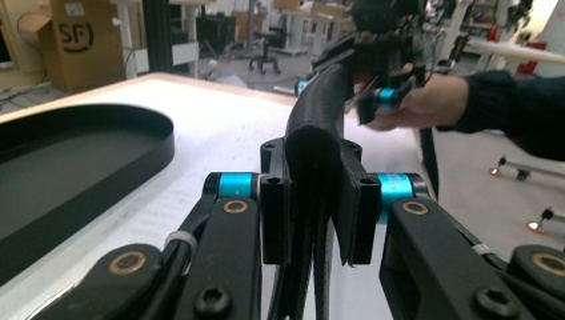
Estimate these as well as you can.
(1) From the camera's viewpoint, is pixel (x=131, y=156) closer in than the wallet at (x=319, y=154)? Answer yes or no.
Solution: No
